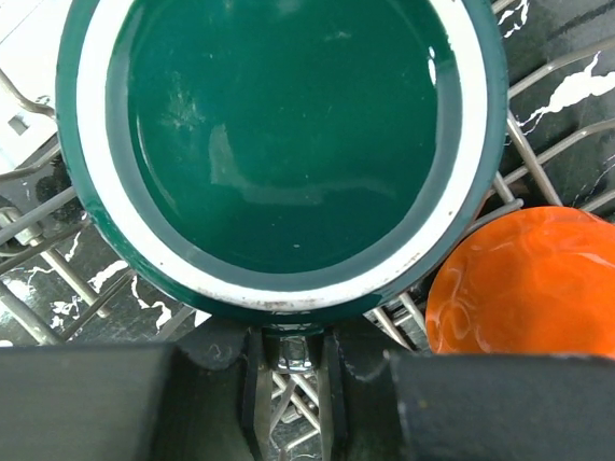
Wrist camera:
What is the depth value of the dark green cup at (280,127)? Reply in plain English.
Approximately 8.3 cm.

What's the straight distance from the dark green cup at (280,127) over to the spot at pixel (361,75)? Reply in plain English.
1.8 cm or so.

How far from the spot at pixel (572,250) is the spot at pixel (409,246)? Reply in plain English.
Roughly 7.4 cm.

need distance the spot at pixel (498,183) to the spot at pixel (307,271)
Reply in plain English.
Around 12.3 cm.

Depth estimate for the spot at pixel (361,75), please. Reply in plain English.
I'd say 7.9 cm.

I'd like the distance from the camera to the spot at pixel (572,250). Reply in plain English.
About 12.3 cm from the camera.

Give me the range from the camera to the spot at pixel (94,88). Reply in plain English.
7.2 cm.

